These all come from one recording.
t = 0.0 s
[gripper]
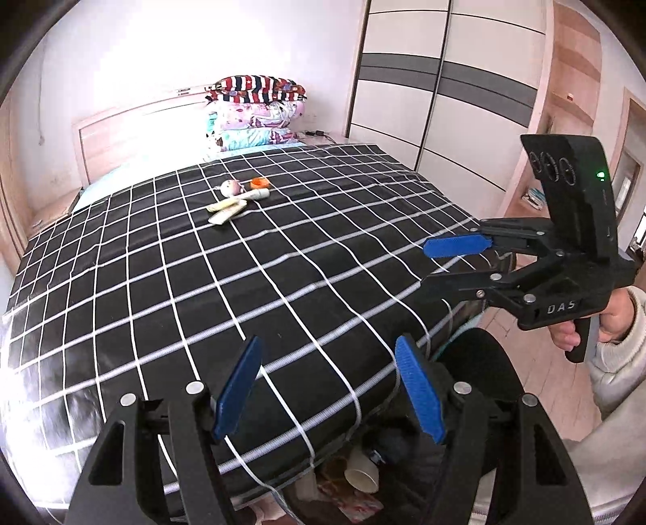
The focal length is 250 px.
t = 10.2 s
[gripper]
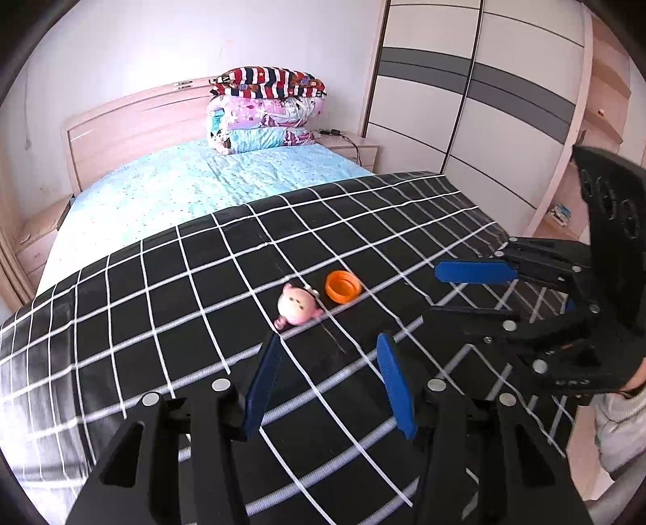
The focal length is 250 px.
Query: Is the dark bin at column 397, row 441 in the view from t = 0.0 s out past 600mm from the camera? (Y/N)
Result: N
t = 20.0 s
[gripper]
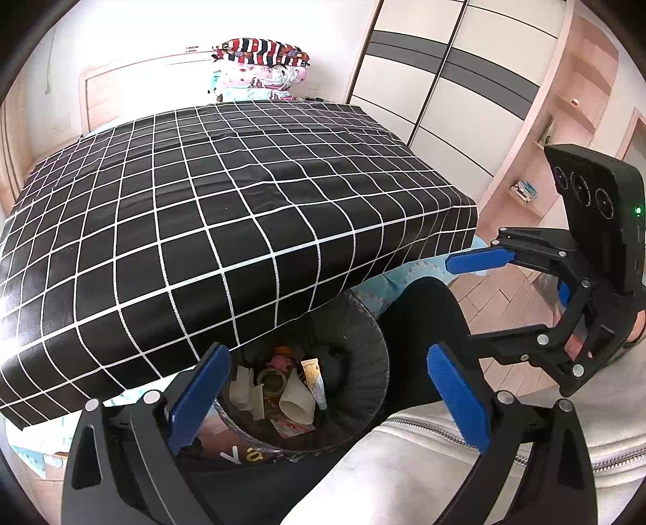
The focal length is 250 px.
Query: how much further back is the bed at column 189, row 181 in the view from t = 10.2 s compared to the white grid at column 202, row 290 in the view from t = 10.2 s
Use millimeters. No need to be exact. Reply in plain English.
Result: The depth of the bed at column 189, row 181 in the view from t = 10.2 s exceeds that of the white grid at column 202, row 290 in the view from t = 10.2 s by 687mm.
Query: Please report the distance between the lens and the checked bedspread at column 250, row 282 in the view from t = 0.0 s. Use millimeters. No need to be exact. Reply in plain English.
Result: The image puts the checked bedspread at column 250, row 282 in the view from t = 0.0 s at a depth of 232mm.
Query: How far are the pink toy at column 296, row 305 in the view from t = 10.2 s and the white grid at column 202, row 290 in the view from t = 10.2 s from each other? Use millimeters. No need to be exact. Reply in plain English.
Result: The actual distance between the pink toy at column 296, row 305 in the view from t = 10.2 s and the white grid at column 202, row 290 in the view from t = 10.2 s is close to 94mm.
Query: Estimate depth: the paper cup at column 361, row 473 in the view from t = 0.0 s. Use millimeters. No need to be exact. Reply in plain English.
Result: The distance from the camera to the paper cup at column 361, row 473 in the view from t = 0.0 s is 277mm.
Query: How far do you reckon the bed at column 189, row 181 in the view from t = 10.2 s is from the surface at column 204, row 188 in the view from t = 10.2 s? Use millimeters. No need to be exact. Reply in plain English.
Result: The real-world distance between the bed at column 189, row 181 in the view from t = 10.2 s and the surface at column 204, row 188 in the view from t = 10.2 s is approximately 123mm.
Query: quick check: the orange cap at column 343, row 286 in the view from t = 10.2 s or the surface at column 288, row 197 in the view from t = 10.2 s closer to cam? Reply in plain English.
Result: For the orange cap at column 343, row 286 in the view from t = 10.2 s versus the surface at column 288, row 197 in the view from t = 10.2 s, closer to the camera is the orange cap at column 343, row 286 in the view from t = 10.2 s.
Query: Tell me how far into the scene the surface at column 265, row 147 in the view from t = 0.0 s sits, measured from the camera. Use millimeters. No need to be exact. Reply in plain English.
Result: The surface at column 265, row 147 in the view from t = 0.0 s has a depth from the camera of 1431mm.
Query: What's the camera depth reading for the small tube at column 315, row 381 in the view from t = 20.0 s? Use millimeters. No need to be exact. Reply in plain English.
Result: The small tube at column 315, row 381 in the view from t = 20.0 s lies at roughly 354mm from the camera.
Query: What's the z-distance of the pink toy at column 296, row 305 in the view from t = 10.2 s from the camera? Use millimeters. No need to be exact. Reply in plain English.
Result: Along the camera's viewing axis, the pink toy at column 296, row 305 in the view from t = 10.2 s is 186mm out.
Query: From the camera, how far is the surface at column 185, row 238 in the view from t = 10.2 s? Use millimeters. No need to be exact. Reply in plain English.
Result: Measured from the camera, the surface at column 185, row 238 in the view from t = 10.2 s is 243mm away.
